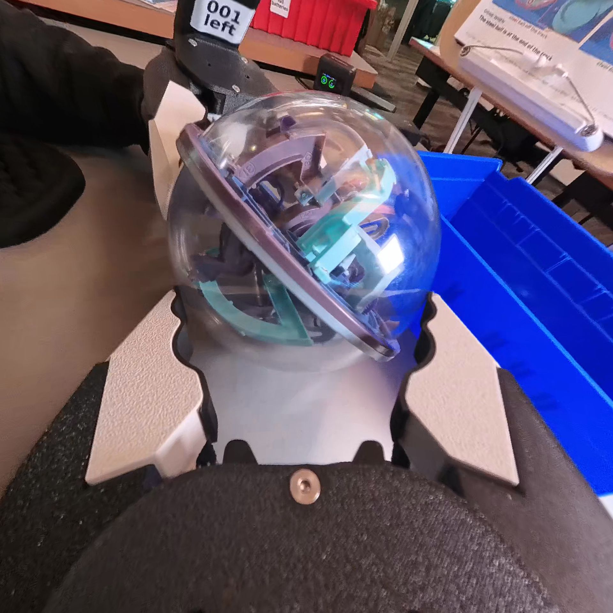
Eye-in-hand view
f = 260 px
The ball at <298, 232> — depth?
0.102 m.
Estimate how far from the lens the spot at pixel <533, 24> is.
0.304 m.
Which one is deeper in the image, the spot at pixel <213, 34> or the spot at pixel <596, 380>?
The spot at pixel <596, 380>.
